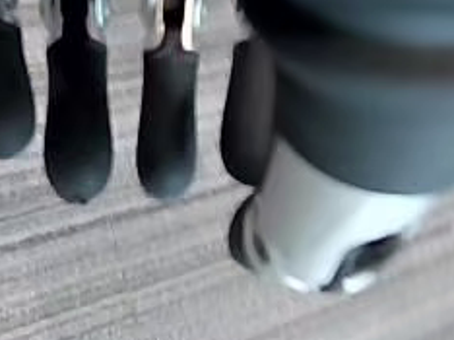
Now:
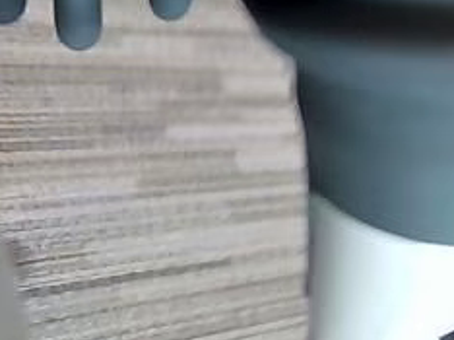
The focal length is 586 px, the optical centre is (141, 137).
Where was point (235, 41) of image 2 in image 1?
out of view
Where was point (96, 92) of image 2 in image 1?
hidden
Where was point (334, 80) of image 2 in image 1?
on the gripper
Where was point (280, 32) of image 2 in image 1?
on the gripper
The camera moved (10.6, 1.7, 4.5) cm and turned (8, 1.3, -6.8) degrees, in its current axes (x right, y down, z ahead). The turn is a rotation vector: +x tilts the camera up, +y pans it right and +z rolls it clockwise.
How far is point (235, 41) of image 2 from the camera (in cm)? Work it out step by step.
Match in image 1: out of view, so can't triangulate
Estimated depth ≈ 78.9 cm
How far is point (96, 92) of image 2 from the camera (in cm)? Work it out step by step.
Match in image 1: hidden, so can't triangulate
Estimated depth ≈ 67.0 cm
